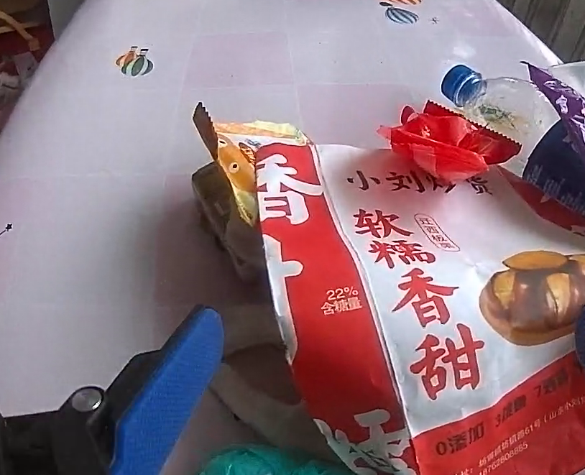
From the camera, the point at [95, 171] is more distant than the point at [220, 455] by 0.108 m.
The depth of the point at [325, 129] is 0.299 m.
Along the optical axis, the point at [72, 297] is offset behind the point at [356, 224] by 0.029 m.
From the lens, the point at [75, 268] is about 0.221 m away.
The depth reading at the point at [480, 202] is 0.205 m.
